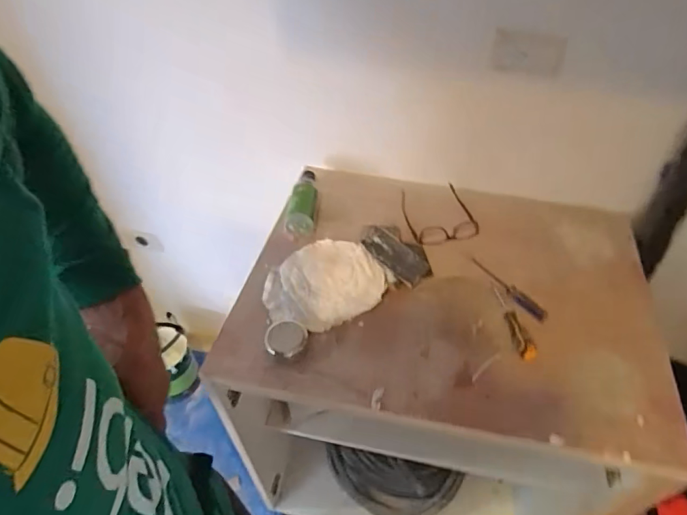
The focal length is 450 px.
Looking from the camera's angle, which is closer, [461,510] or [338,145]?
[338,145]

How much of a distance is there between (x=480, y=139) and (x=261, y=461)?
100.3 cm

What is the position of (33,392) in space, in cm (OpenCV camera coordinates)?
(-14.5, 6.3, 22.2)

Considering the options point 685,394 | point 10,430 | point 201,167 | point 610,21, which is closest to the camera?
point 10,430

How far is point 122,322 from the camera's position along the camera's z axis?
1.459ft

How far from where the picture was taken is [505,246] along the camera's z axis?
888 millimetres

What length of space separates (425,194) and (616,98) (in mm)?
414

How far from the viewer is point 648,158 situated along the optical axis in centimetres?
83.6

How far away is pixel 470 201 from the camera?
40.01 inches

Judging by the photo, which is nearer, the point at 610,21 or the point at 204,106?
the point at 610,21

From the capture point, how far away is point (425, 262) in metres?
0.85

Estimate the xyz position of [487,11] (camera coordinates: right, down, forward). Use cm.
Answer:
(20.6, -35.2, 62.4)

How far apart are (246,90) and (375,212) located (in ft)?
1.26

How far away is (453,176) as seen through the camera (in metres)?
0.99

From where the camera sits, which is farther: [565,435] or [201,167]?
[201,167]

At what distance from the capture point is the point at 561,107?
0.77 m

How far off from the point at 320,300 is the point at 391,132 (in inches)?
15.07

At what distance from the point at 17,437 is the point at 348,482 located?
47.11 inches

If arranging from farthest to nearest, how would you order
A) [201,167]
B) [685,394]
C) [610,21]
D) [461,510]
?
[461,510]
[201,167]
[685,394]
[610,21]

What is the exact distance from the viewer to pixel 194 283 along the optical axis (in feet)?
4.16

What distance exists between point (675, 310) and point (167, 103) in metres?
1.38

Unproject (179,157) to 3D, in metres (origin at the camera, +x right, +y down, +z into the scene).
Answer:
(-0.374, -0.230, 1.059)

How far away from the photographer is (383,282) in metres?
0.80
